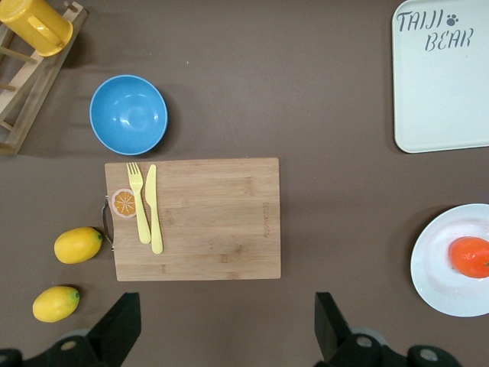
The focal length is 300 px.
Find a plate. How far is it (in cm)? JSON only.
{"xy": [435, 276], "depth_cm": 58.4}
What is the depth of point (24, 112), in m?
0.538
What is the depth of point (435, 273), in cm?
58.4
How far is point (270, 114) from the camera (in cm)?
54.8
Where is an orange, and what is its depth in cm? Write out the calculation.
Position in the image: (470, 256)
Endpoints: (468, 236), (468, 276)
Size in pixels = 276 - 236 = 40 px
True size ~ 7.2 cm
Distance = focal length * true size / size in pixels = 300 * 7.2 / 40 = 54.0 cm
